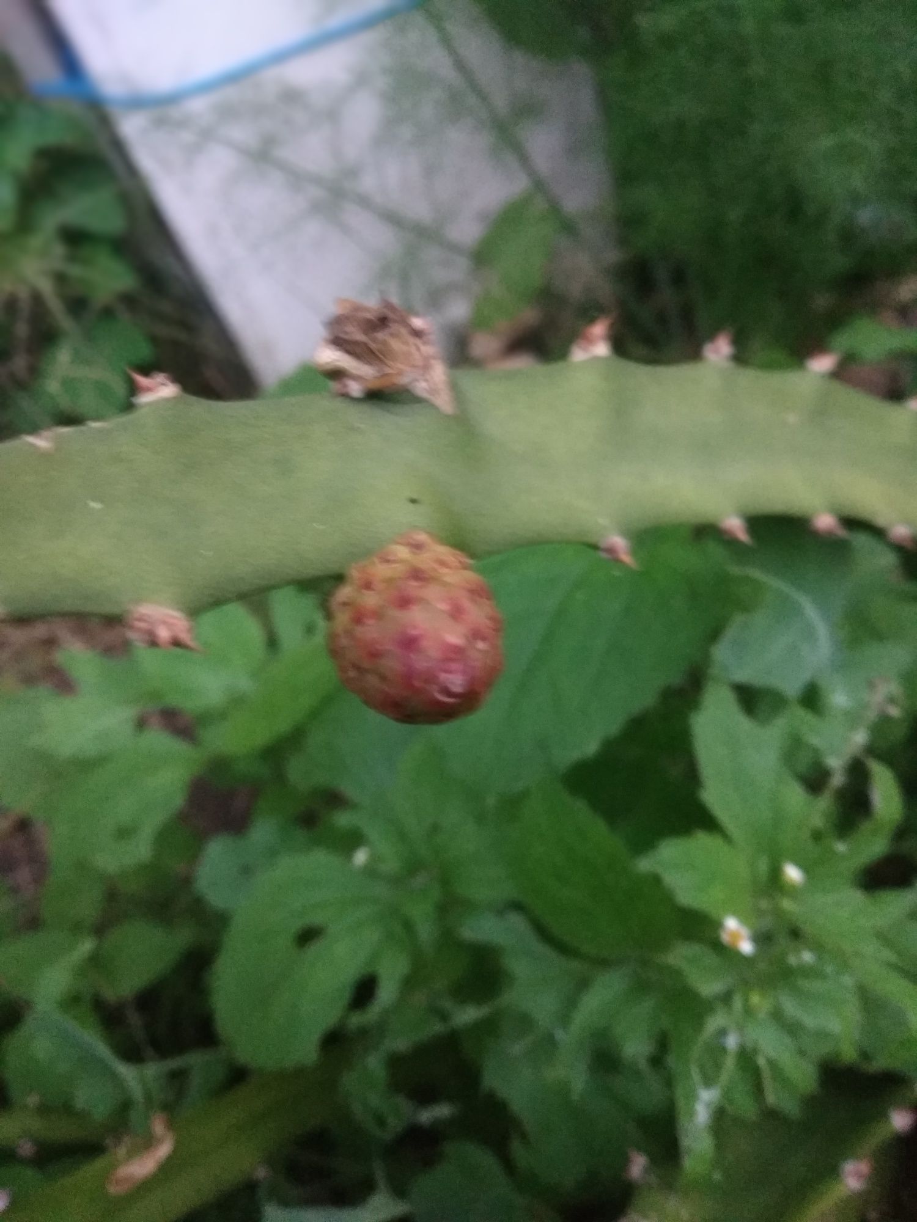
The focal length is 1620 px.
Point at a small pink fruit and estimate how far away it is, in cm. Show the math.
Position in the image: (417, 630)
Endpoints: (387, 545), (444, 718)
Size in pixels = sqrt((444 - 387)**2 + (718 - 545)**2) = 182 px
True size ~ 2.7 cm
Distance from the camera = focal length * true size / size in pixels = 1620 * 2.7 / 182 = 24.0 cm
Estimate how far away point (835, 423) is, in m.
0.336
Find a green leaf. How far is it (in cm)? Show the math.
Position in the image: (582, 652)
Endpoints: (457, 775), (697, 545)
Size in pixels = sqrt((697 - 457)**2 + (775 - 545)**2) = 332 px
True size ~ 7.6 cm
Distance from the camera = focal length * true size / size in pixels = 1620 * 7.6 / 332 = 37.1 cm
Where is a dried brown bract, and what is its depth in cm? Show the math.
Position in the image: (383, 353)
Endpoints: (326, 331), (449, 381)
Size in pixels = sqrt((449 - 326)**2 + (381 - 331)**2) = 133 px
True size ~ 2.3 cm
Distance from the camera = focal length * true size / size in pixels = 1620 * 2.3 / 133 = 28.0 cm
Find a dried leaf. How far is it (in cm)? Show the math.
Position in the image: (143, 1158)
Endpoints: (112, 1195), (169, 1124)
Size in pixels = sqrt((169 - 112)**2 + (1195 - 1124)**2) = 91 px
True size ~ 1.9 cm
Distance from the camera = focal length * true size / size in pixels = 1620 * 1.9 / 91 = 33.8 cm
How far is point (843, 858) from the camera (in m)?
0.328
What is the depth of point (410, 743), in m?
0.411
